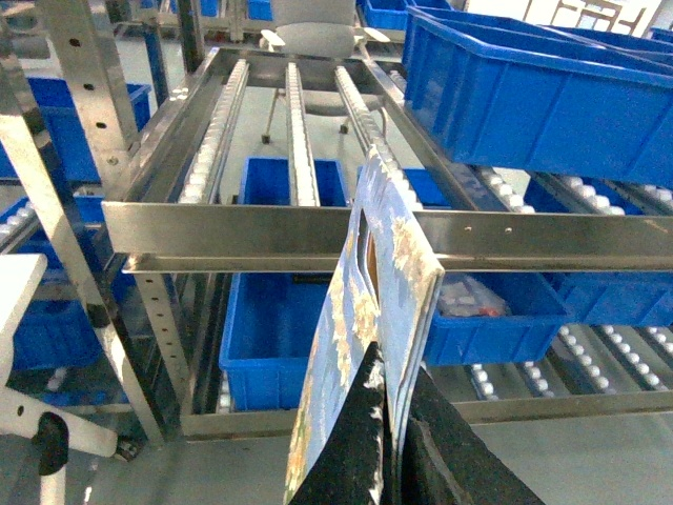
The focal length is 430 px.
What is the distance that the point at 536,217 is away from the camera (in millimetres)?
567

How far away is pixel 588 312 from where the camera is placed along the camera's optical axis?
1237 millimetres

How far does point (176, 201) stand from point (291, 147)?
0.754 ft

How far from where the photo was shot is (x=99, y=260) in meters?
0.699

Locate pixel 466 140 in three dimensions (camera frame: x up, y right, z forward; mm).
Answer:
(189, 184, 666)

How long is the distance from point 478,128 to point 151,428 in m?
1.025

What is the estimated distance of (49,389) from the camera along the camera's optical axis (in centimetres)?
100.4

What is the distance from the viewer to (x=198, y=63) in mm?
1196

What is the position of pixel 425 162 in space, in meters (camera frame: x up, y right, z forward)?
(0.189, 0.147, 0.815)

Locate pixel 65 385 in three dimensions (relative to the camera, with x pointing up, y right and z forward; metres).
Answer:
(-0.303, -0.685, 1.012)

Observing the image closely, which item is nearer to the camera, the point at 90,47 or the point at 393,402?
the point at 393,402

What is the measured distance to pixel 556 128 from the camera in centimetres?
65.7

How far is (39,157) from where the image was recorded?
523 millimetres

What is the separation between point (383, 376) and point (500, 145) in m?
0.670

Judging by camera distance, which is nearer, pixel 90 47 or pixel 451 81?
pixel 90 47

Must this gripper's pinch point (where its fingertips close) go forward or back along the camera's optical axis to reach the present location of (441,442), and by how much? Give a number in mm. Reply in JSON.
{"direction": "back", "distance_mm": 34}

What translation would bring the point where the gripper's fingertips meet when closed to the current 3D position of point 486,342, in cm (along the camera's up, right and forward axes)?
(-17.9, 32.8, 93.9)

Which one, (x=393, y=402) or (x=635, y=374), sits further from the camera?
(x=635, y=374)

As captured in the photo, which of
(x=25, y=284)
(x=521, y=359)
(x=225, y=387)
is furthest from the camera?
(x=521, y=359)

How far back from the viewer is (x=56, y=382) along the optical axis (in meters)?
1.010

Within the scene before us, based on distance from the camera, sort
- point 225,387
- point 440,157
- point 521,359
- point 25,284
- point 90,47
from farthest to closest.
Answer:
point 521,359
point 225,387
point 440,157
point 25,284
point 90,47

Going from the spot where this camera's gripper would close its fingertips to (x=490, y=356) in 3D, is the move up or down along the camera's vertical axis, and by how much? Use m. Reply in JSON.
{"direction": "down", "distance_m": 0.221}

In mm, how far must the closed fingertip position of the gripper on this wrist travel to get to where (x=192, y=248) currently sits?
482

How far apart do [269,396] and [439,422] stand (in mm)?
896

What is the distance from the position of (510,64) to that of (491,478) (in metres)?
0.645

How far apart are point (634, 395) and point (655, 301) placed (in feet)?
1.067

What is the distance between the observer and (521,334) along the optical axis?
1039 millimetres
